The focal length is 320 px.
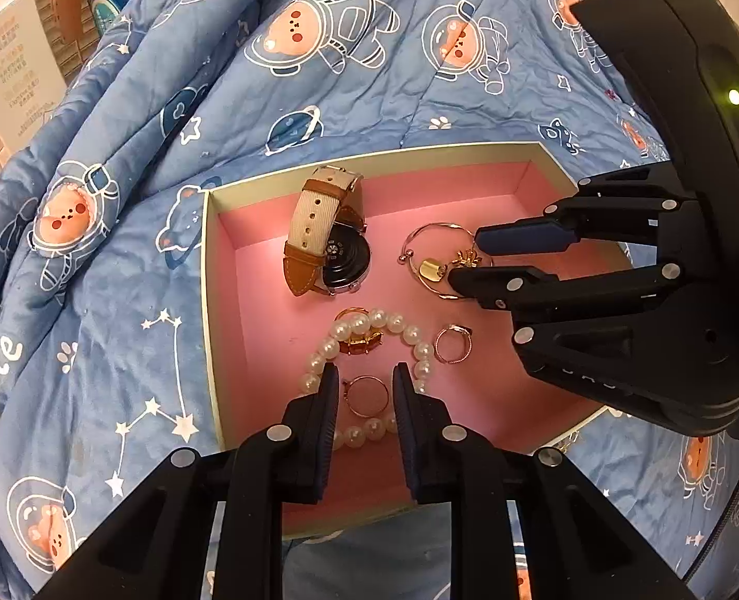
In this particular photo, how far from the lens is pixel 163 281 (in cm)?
15.5

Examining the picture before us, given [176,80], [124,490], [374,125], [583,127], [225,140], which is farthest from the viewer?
[583,127]

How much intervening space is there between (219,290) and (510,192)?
19.4 centimetres

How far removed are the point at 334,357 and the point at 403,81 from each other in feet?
0.72

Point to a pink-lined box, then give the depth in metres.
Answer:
[213, 286], 0.119 metres

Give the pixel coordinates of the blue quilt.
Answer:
[103, 292]

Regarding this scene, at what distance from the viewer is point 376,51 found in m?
0.19

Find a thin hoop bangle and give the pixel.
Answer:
(437, 229)

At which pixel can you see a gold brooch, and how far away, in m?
(465, 258), 0.178 m

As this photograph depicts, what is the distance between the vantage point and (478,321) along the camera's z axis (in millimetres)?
162

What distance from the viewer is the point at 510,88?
0.791 feet

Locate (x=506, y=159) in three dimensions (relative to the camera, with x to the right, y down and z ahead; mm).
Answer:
(85, -87, 172)

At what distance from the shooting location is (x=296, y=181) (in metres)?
0.15

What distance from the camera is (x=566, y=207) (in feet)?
0.40

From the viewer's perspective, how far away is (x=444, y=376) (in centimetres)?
14.8

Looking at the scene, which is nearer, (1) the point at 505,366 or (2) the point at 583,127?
(1) the point at 505,366

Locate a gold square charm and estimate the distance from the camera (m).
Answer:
(431, 270), 0.172 m

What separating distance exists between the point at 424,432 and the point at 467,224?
0.472 ft

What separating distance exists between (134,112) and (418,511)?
26.9 centimetres

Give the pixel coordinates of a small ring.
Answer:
[451,344]

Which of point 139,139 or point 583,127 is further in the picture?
point 583,127

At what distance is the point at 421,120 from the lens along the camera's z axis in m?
0.23

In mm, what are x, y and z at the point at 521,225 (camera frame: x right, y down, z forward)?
(74, -36, 140)
